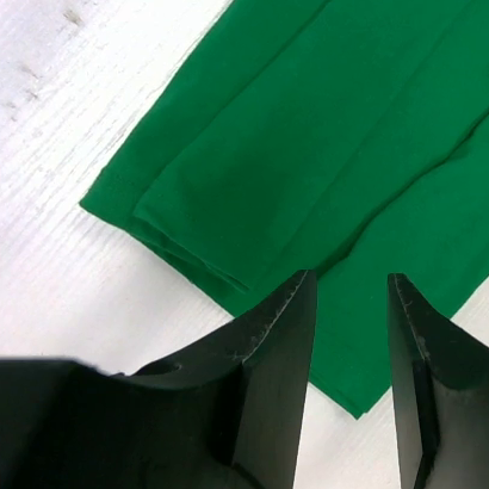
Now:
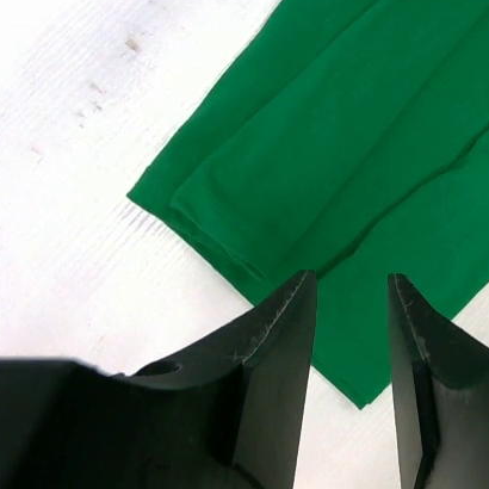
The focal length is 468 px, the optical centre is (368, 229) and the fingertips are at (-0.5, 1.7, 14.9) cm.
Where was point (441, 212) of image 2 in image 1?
[440, 206]
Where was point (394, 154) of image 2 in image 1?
[389, 144]
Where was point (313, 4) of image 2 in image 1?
out of view
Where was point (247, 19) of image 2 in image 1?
out of view
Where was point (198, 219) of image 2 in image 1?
[169, 229]
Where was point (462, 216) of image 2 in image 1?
[461, 209]
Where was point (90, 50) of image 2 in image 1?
[16, 24]
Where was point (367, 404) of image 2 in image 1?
[364, 413]
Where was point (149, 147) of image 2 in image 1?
[103, 143]
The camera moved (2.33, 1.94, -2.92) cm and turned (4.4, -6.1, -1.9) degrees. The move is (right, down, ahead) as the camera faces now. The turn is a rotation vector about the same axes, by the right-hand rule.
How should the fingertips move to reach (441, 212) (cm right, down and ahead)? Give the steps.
In image 1: (440, 206)
Lens distortion: small
Corrected for the turn = (440, 206) rotated by (-4.4, 6.1, 1.9) degrees = (492, 245)
Shift in x = 492 - 441 = 51 px
Pixels from centre = 492 - 368 = 124 px
Depth = (focal length * move right - pixels from centre * move ahead) / shift = (468 * 2.33 - 124 * (-2.92)) / 51 = (1090.44 - (-362.08)) / 51 = 1452.52 / 51 = 28.5 cm
Right of the camera = (x - centre x) * depth / focal length = (441 - 368) * 28.5 / 468 = 4.4 cm
Down from the camera = (y - centre y) * depth / focal length = (212 - 229) * 28.5 / 468 = -1.0 cm
Offset = (right, down, depth) - fingertips = (4.4, -1.0, 28.5) - (-0.5, 1.7, 14.9) = (4.9, -2.7, 13.6) cm
Between the fingers? no
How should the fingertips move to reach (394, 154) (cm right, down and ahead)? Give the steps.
In image 1: (389, 144)
Lens distortion: small
Corrected for the turn = (389, 144) rotated by (-4.4, 6.1, 1.9) degrees = (441, 182)
Shift in x = 441 - 394 = 47 px
Pixels from centre = 441 - 368 = 73 px
Depth = (focal length * move right - pixels from centre * move ahead) / shift = (468 * 2.33 - 73 * (-2.92)) / 47 = (1090.44 - (-213.16)) / 47 = 1303.6 / 47 = 27.7 cm
Right of the camera = (x - centre x) * depth / focal length = (394 - 368) * 27.7 / 468 = 1.5 cm
Down from the camera = (y - centre y) * depth / focal length = (154 - 229) * 27.7 / 468 = -4.4 cm
Offset = (right, down, depth) - fingertips = (1.5, -4.4, 27.7) - (-0.5, 1.7, 14.9) = (2.0, -6.1, 12.8) cm
Between the fingers? no
